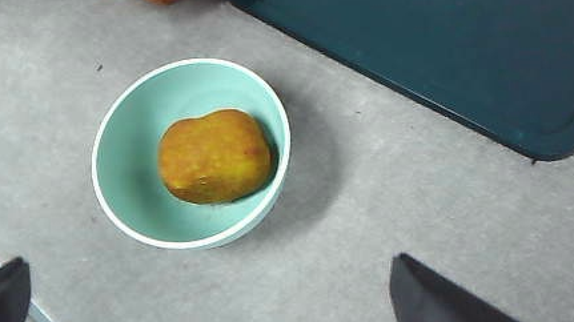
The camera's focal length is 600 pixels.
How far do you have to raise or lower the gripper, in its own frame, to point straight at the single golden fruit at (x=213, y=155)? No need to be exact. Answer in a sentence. The up/down move of the end effector in its own frame that lines it up with the single golden fruit at (x=213, y=155) is 3 inches down.
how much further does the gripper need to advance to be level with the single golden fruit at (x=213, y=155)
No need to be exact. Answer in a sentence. The remaining forward travel before the fingers are even with the single golden fruit at (x=213, y=155) is 9 inches.
